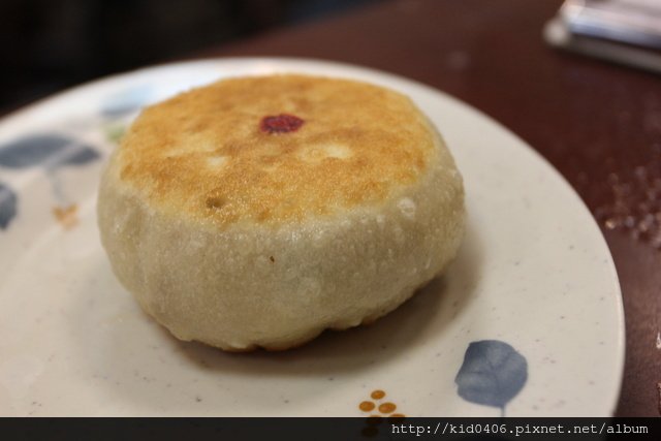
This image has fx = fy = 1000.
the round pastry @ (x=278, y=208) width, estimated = 8.3 cm
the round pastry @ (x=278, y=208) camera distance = 22.2 cm
